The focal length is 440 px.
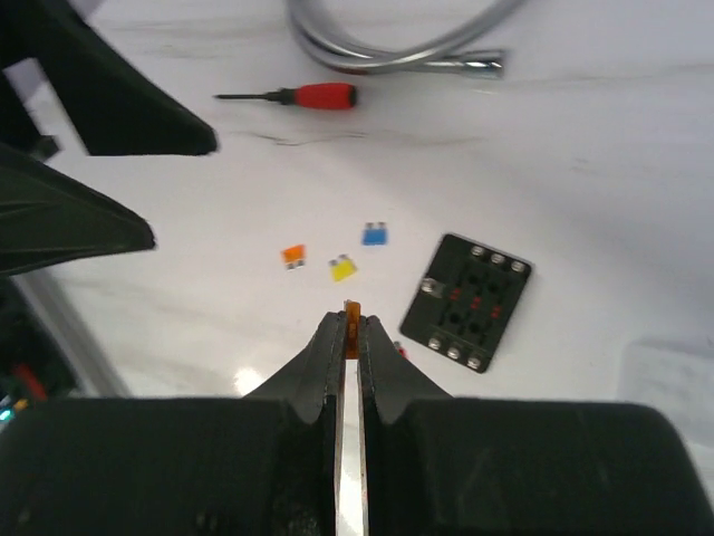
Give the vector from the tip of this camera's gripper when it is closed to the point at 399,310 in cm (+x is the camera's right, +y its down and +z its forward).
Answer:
(3.6, 1.3, 19.1)

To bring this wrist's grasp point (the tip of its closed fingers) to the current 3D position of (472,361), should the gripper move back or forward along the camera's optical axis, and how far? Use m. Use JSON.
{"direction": "forward", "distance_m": 0.156}

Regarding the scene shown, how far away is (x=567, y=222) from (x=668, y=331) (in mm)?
94

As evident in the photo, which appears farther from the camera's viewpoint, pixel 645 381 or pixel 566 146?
pixel 566 146

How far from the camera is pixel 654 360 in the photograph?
276 mm

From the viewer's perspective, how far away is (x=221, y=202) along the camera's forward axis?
0.426 m

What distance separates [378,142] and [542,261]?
0.169m

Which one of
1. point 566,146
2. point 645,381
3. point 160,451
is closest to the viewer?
point 160,451

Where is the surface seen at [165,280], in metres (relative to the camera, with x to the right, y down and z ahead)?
(-0.191, 0.010, 0.430)

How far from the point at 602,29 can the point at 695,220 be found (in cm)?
16.3

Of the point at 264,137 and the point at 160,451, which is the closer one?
the point at 160,451

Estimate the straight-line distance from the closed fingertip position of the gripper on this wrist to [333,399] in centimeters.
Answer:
7.0

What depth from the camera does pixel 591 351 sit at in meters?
0.289

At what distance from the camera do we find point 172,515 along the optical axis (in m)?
0.028

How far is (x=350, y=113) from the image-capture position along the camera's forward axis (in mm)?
396

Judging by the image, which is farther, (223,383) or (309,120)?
(309,120)

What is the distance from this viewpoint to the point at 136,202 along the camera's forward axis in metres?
0.470

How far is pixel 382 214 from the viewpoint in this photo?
0.363 meters

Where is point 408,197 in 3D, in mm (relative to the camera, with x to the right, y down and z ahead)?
(40, -60, 359)

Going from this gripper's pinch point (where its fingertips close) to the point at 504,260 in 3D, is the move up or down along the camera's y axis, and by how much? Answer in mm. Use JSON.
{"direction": "up", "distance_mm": 25}

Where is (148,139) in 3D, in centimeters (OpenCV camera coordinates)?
(-10.9, -6.8, 22.5)

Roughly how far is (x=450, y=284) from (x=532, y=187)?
3.79 inches

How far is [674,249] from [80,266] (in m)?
0.549

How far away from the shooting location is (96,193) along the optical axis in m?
0.158

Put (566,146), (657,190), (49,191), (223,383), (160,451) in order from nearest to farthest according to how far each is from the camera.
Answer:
(160,451) < (49,191) < (657,190) < (566,146) < (223,383)

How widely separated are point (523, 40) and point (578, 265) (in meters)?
0.191

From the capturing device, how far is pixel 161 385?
0.403 m
